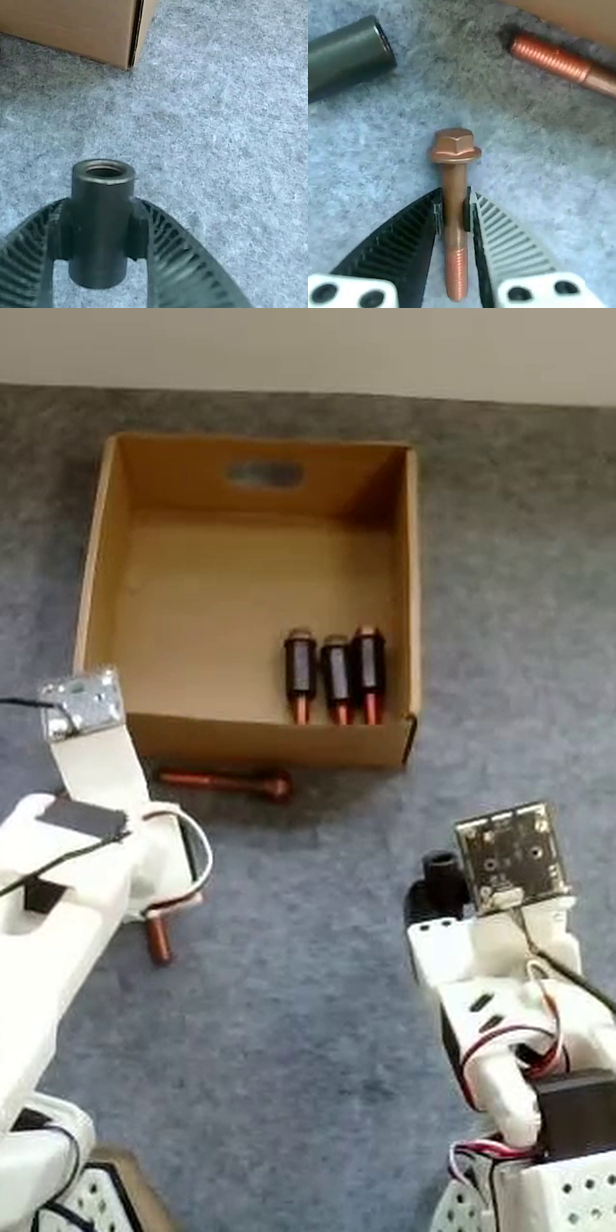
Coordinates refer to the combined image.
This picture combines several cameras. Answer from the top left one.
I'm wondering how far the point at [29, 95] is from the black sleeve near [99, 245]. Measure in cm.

10.8 cm.

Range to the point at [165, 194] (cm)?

18.0 cm.

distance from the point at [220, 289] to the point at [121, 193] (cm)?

3.8 cm.

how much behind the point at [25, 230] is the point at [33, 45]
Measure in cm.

9.9 cm.

